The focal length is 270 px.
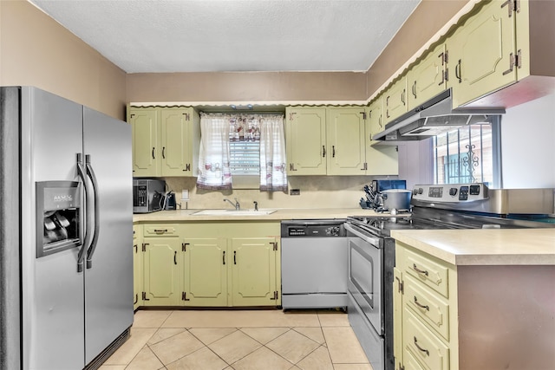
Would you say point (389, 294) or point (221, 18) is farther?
point (221, 18)

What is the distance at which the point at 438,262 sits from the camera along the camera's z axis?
1.03 meters

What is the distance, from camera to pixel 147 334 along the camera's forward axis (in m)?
2.12

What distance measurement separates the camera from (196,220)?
2477 millimetres

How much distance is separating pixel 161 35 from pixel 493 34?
7.45 ft

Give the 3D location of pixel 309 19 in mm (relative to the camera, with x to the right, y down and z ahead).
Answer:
(241, -1264, 2047)

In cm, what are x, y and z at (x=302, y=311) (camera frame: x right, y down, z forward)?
(23, 117, 248)

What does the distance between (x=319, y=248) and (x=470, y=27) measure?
1816 mm

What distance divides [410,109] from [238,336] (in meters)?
2.13

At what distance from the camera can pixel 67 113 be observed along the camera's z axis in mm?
1461

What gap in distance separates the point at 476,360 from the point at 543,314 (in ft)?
0.94

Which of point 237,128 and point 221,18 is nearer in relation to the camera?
point 221,18

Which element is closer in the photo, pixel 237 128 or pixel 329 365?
pixel 329 365

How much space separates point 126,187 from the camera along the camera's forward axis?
1.98 metres

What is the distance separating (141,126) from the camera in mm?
2809

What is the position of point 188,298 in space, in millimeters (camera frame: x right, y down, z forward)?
(-824, 1053, 2486)

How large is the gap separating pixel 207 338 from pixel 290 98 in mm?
2386

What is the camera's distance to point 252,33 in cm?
221

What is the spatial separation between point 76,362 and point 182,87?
8.28 ft

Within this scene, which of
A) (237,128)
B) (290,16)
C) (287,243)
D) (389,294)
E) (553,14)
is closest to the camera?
(553,14)

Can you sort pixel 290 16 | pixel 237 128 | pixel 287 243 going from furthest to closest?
pixel 237 128
pixel 287 243
pixel 290 16

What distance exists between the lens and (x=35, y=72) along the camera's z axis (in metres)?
1.88

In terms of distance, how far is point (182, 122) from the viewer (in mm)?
2814
